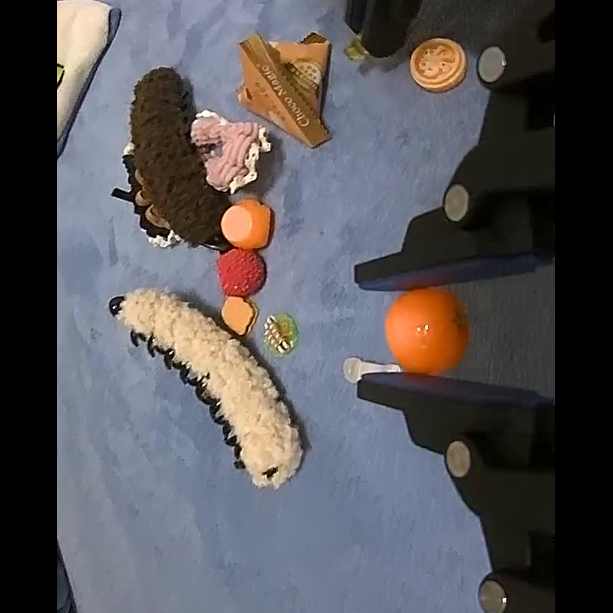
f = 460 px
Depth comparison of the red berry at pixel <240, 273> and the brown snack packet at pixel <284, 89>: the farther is the red berry.
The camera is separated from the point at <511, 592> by six centimetres.
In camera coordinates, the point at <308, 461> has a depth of twenty-one centimetres.
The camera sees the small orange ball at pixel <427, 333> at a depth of twelve centimetres.
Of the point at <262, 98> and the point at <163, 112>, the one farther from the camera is the point at <163, 112>.
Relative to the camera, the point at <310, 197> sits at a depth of twenty-one centimetres.
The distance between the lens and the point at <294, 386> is twenty-two centimetres.
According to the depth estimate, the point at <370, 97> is nineteen centimetres from the camera.
